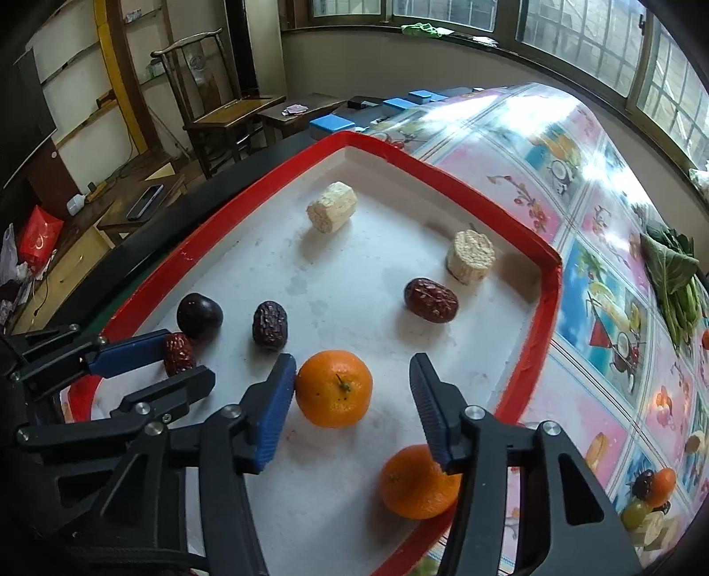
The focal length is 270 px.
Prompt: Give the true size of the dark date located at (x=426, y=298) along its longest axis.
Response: 3.2 cm

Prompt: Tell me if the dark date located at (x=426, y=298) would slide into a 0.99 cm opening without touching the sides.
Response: No

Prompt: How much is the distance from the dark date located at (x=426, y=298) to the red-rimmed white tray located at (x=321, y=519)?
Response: 12.9 cm

